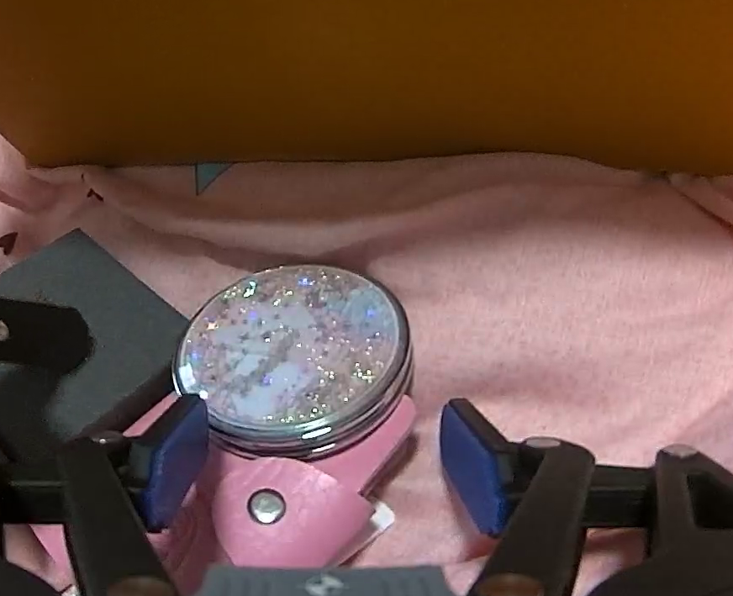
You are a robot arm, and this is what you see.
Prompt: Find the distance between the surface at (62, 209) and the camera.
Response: I'd estimate 244 millimeters.

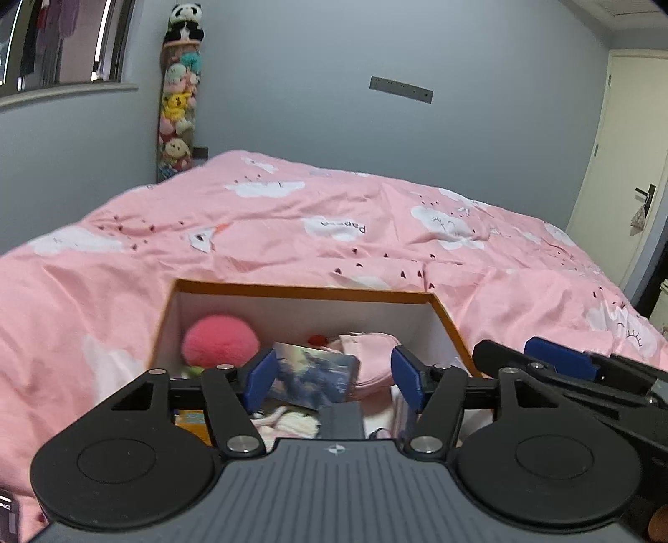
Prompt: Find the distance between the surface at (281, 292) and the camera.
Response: I'd estimate 318 millimeters.

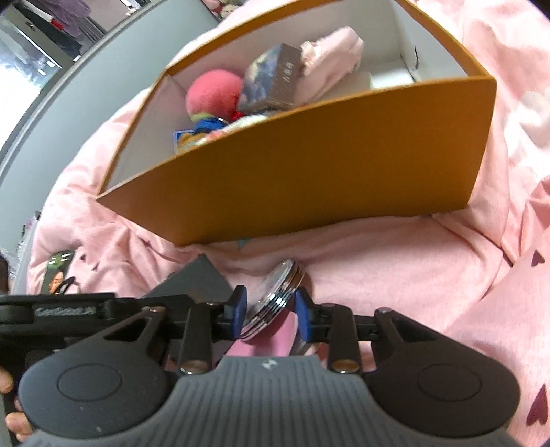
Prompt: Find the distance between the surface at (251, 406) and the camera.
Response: I'd estimate 42 millimeters.

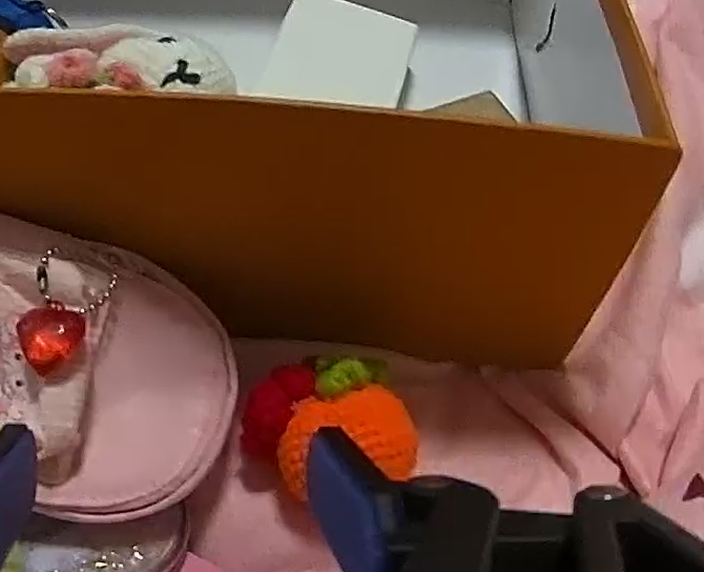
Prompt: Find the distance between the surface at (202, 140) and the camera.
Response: I'd estimate 198 millimeters.

